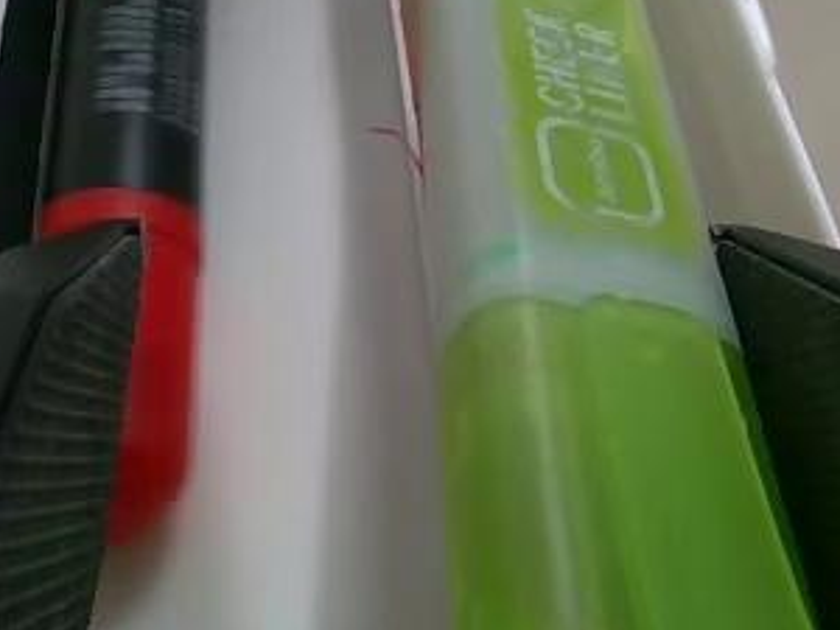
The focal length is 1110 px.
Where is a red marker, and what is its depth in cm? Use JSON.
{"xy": [121, 147], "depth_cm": 11.6}
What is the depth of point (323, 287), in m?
0.122
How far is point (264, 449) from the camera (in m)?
0.112
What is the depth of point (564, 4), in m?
0.112
